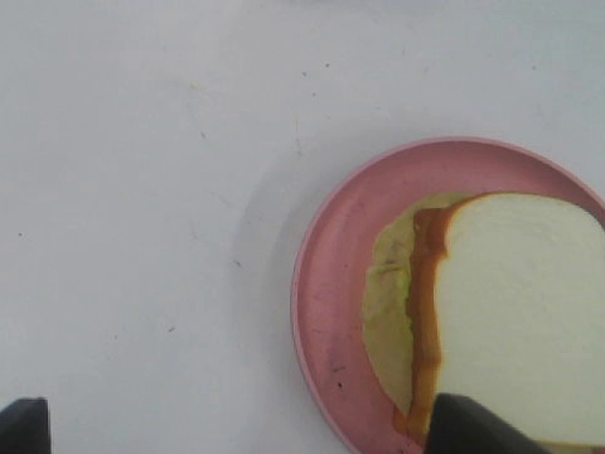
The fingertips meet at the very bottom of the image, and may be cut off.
Does the extended centerline of the gripper come within 5cm of the plate at (328, 290)?
Answer: no
Is the sandwich at (523, 327) inside 20cm of the manipulator's finger tips?
Answer: no
How far must you still advance to be level with the plate at (328, 290)? Answer in centimeters. Roughly is fine.
Answer: ~23cm
